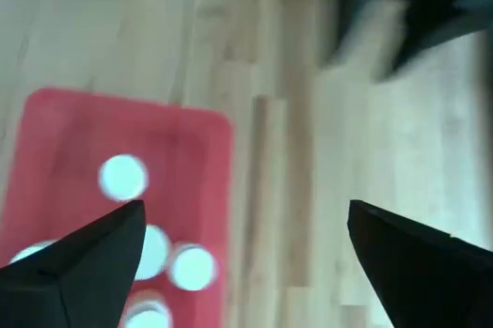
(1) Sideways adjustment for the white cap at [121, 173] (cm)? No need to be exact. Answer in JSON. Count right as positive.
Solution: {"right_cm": -10}
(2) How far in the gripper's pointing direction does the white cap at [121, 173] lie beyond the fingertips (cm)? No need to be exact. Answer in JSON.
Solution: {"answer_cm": 14}
